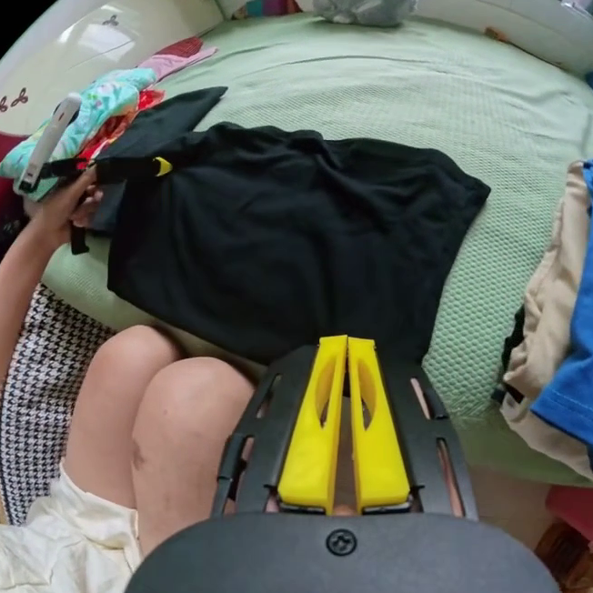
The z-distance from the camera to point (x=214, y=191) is 34.8 cm.
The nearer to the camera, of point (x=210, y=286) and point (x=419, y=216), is point (x=419, y=216).
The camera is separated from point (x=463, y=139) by 30.1 cm.
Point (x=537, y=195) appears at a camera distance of 23.9 cm.
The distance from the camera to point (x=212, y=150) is 39.0 cm.
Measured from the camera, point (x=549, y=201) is 23.0 cm away.
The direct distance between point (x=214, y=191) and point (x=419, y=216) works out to 27.1 cm.
